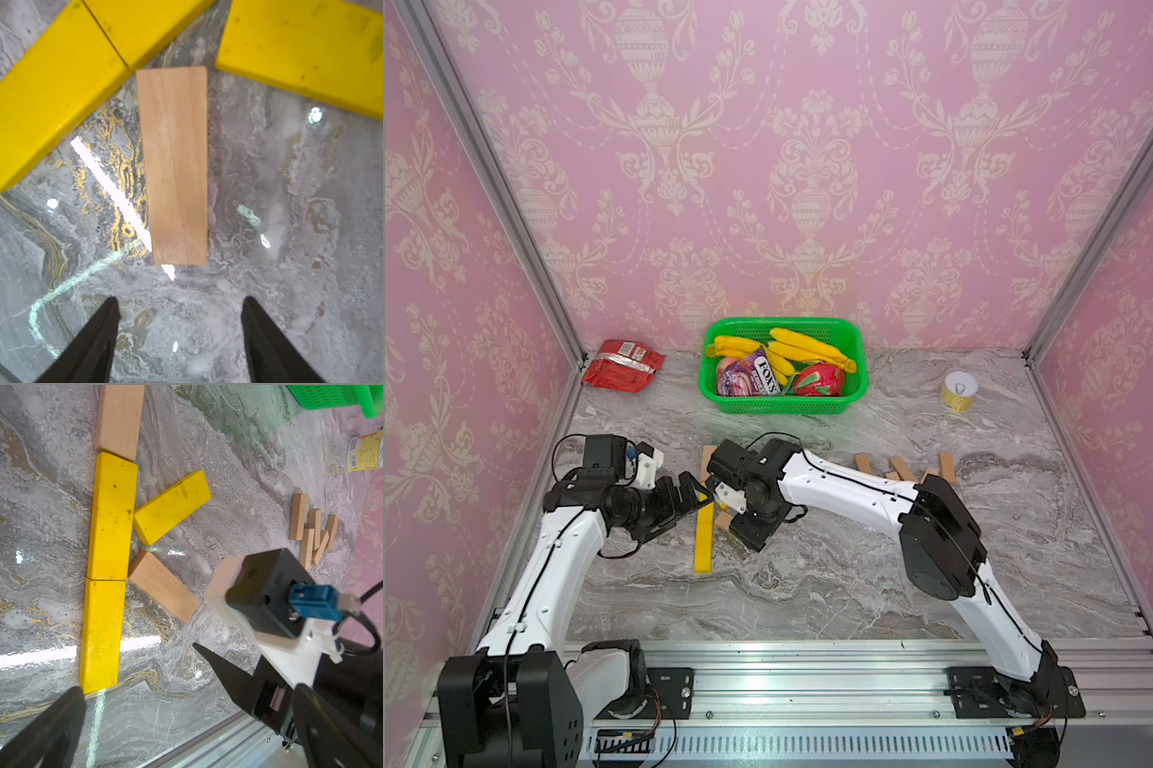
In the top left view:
The physical length of the slanted wood block near x=173, y=162 comes to roughly 8.8cm.
Side to side, the width of the slanted wood block near x=173, y=162 is about 2.9cm.
